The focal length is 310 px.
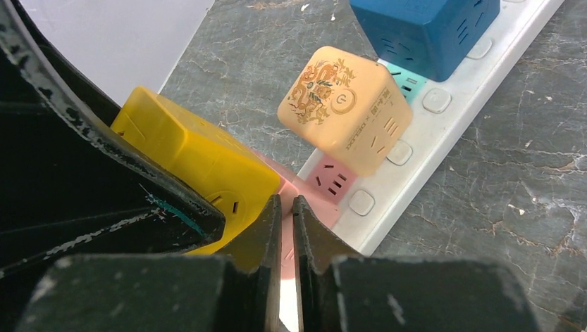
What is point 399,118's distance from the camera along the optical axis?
7.37 inches

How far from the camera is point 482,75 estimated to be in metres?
0.19

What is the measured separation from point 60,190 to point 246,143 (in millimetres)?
252

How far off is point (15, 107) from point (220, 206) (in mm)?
77

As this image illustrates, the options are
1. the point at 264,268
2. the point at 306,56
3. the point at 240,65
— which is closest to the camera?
the point at 264,268

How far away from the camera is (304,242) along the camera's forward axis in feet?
0.29

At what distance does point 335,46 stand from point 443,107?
142 mm

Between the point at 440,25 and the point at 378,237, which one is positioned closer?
the point at 440,25

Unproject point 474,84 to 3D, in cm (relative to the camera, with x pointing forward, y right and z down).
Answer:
(19.0, 11.3, -5.1)

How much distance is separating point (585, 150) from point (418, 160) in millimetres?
91

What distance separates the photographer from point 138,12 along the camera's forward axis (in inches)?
17.82

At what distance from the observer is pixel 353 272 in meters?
0.03

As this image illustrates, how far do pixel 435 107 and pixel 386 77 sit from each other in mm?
58

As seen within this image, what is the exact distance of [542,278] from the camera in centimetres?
17.0

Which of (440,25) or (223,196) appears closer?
(223,196)

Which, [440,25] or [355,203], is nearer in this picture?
[440,25]

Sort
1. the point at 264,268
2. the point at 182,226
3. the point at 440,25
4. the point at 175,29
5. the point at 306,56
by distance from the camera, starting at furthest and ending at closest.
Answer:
1. the point at 175,29
2. the point at 306,56
3. the point at 440,25
4. the point at 182,226
5. the point at 264,268

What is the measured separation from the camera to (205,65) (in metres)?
0.41

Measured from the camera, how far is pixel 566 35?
0.20 metres

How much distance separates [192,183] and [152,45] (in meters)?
0.47

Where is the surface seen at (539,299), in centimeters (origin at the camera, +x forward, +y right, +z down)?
(16.8, 13.6, 7.5)

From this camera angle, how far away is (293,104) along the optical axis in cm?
18.7

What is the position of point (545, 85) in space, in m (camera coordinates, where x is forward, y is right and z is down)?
(0.196, 0.162, -0.052)
